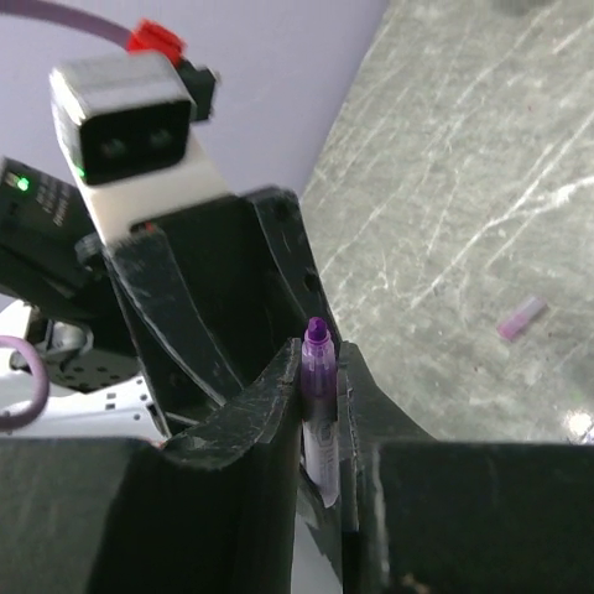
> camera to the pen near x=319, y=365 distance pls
0.127 metres
